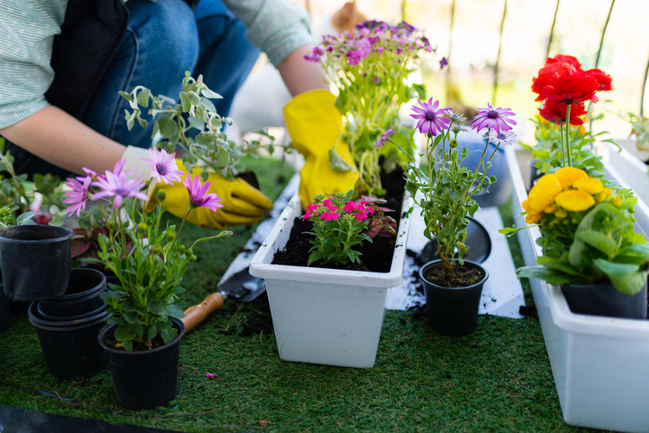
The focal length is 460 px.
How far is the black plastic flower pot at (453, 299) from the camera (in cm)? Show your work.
Opposite edges: (453, 260), (453, 335)
True size ≈ 17.2 cm
Size in pixels = 335 − 260 = 75 px
Distance from the camera = focal length × true size / size in pixels = 460 × 17.2 / 75 = 105.5 cm
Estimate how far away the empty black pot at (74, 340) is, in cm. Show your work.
Opposite edges: (28, 315), (111, 315)
True size ≈ 17.0 cm
Size in pixels = 111 − 28 = 83 px
Distance from the camera = focal length × true size / size in pixels = 460 × 17.0 / 83 = 94.2 cm
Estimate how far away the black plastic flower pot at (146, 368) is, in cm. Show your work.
Opposite edges: (172, 318), (172, 399)
True size ≈ 15.1 cm
Size in pixels = 399 − 318 = 81 px
Distance from the camera = focal length × true size / size in pixels = 460 × 15.1 / 81 = 85.8 cm
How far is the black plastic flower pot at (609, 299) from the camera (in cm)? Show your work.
Opposite edges: (566, 300), (647, 297)
True size ≈ 13.6 cm
Size in pixels = √((647 − 566)² + (300 − 297)²) = 81 px
Distance from the camera = focal length × true size / size in pixels = 460 × 13.6 / 81 = 77.2 cm
